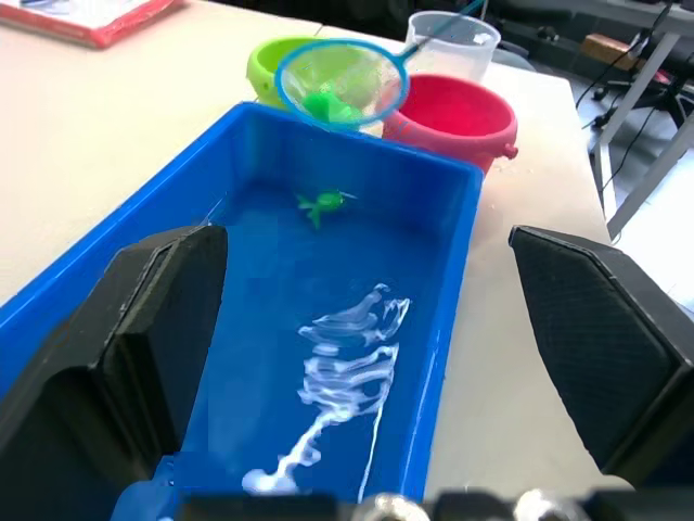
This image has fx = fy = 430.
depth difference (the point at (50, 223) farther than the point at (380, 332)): 6 cm.
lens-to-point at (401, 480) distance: 12 cm.
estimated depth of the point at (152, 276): 6 cm.
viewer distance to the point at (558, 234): 9 cm.
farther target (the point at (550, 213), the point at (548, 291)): The point at (550, 213).
